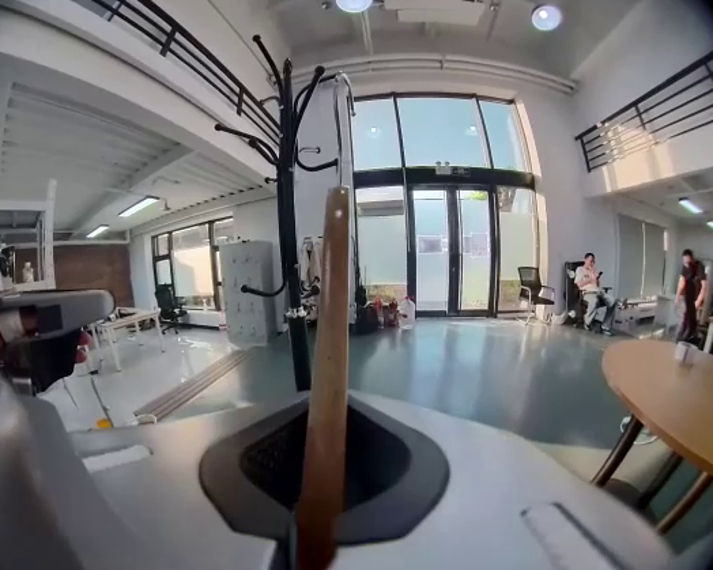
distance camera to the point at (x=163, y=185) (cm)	219
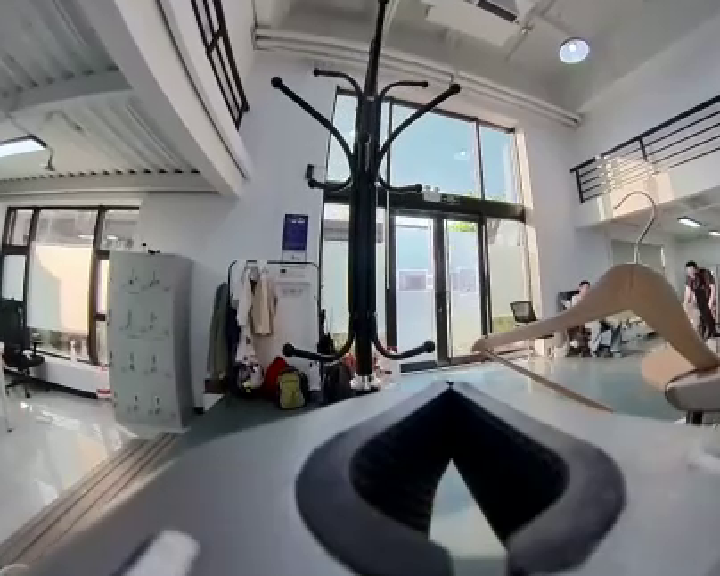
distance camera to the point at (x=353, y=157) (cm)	49
